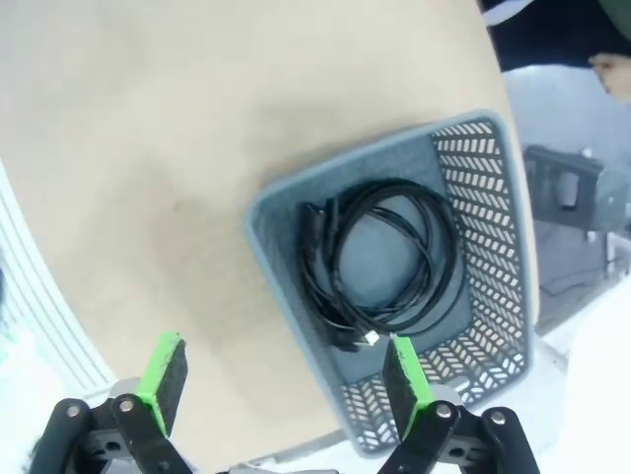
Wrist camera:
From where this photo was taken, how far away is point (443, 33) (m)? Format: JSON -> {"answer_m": 0.337}
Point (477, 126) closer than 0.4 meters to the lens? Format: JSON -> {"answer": true}
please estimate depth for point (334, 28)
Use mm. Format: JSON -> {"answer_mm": 320}
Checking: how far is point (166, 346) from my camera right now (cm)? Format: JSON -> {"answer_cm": 11.7}
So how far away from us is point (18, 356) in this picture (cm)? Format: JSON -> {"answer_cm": 47.8}
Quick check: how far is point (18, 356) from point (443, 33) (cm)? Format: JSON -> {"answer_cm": 84.2}
